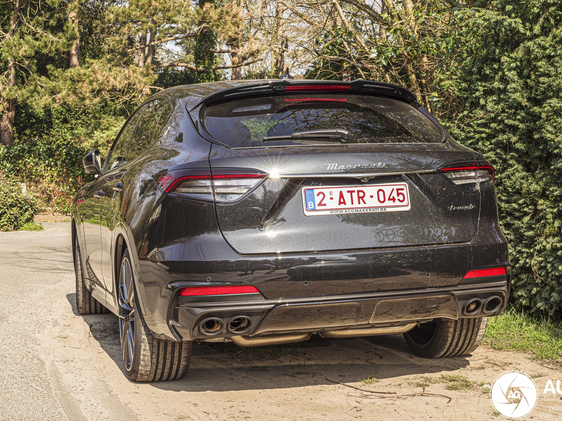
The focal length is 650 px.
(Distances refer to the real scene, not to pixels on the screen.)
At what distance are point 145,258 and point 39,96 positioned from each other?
20.9m

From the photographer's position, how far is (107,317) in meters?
6.25

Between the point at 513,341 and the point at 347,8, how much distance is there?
787 centimetres

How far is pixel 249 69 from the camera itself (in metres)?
24.6

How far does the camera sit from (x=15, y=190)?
1581cm

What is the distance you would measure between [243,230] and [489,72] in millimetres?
3088

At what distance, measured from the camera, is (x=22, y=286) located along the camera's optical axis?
7768mm

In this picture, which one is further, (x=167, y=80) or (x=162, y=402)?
(x=167, y=80)

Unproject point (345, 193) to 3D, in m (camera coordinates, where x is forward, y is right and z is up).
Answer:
(3.41, 0.34, 0.09)

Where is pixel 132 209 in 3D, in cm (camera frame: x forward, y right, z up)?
(387, -88, 0)

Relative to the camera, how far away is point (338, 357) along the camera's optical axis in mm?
4669

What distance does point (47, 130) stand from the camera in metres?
26.6

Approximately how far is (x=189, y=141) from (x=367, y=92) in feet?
3.86

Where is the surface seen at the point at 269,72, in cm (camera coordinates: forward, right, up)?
(2192, -40, 467)

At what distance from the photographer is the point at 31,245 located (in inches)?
493

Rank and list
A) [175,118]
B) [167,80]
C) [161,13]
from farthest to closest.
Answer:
[167,80] → [161,13] → [175,118]

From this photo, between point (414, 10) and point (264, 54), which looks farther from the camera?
point (264, 54)

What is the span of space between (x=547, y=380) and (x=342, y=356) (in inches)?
54.7

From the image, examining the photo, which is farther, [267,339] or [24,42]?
[24,42]

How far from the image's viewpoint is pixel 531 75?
203 inches

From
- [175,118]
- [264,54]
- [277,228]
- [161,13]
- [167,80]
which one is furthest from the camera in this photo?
[167,80]

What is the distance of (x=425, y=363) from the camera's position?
4.50 meters

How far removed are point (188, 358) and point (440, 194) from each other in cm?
182
